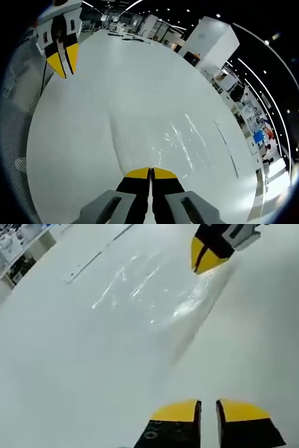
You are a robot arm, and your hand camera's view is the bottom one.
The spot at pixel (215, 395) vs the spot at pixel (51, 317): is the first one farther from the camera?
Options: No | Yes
No

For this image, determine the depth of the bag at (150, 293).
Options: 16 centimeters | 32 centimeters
32 centimeters

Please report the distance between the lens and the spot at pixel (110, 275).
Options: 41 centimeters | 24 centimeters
41 centimeters

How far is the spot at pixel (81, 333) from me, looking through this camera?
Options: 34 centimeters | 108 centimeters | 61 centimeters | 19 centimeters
34 centimeters

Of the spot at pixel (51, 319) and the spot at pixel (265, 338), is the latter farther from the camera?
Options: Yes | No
No

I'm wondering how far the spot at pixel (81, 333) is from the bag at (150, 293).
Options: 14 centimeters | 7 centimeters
14 centimeters

